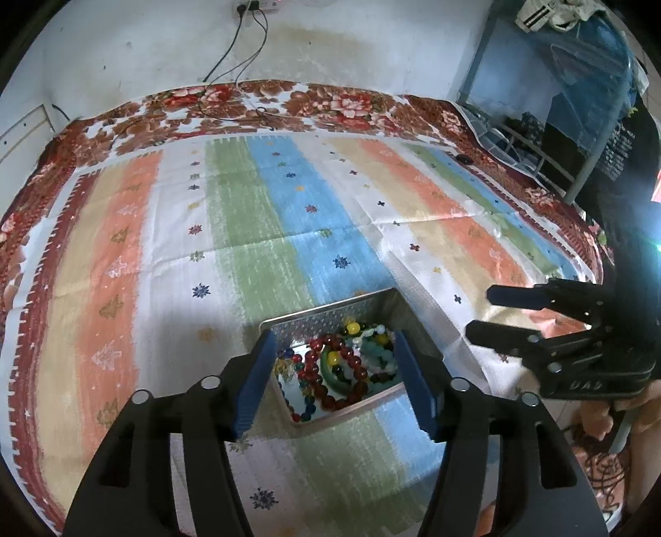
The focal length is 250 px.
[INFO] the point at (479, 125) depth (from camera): 103.3 cm
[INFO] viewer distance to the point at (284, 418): 20.5 cm
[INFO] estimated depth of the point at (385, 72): 92.3 cm
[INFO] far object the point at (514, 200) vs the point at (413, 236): the point at (514, 200)
